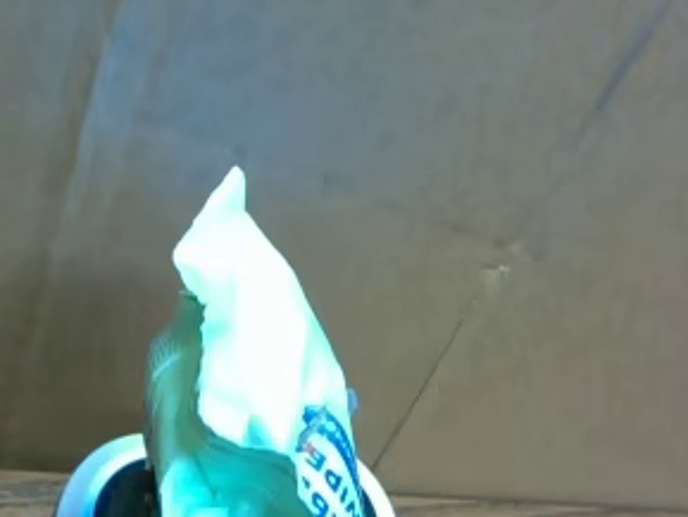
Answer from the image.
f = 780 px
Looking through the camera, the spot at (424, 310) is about 27.7 cm away.
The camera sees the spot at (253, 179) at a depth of 22.2 cm.
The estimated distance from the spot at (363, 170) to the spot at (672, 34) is 9.3 cm.
